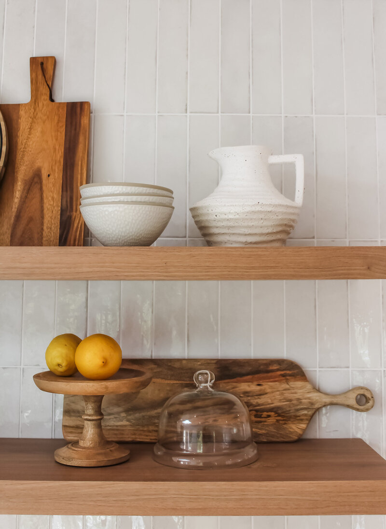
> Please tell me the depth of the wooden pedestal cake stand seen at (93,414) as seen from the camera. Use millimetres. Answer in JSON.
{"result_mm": 1133}
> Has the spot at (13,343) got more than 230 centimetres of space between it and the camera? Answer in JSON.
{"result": false}
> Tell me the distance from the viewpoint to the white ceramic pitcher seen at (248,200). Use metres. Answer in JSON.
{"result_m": 1.116}
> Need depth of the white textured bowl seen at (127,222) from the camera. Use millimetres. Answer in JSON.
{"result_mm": 1107}
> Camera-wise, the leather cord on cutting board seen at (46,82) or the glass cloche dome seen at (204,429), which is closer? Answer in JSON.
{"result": "glass cloche dome"}
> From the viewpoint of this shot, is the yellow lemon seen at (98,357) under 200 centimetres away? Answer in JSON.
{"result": true}
